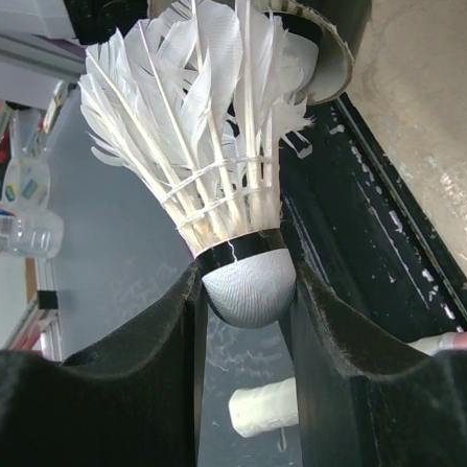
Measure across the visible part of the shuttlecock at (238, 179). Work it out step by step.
True size ≈ 7.8 cm
Edge pixels: (149, 20), (294, 279)
Size in the image = √((294 − 149)² + (279 − 20)²) = 297 px
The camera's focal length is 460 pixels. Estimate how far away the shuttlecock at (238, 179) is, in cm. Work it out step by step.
Depth = focal length × true size ÷ size in the image = 460 × 7.8 ÷ 297 = 12.1 cm
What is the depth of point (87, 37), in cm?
29.8
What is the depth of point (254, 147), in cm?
12.1
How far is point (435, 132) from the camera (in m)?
0.244
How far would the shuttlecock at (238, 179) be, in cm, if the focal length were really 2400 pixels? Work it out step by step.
Depth = focal length × true size ÷ size in the image = 2400 × 7.8 ÷ 297 = 63.0 cm
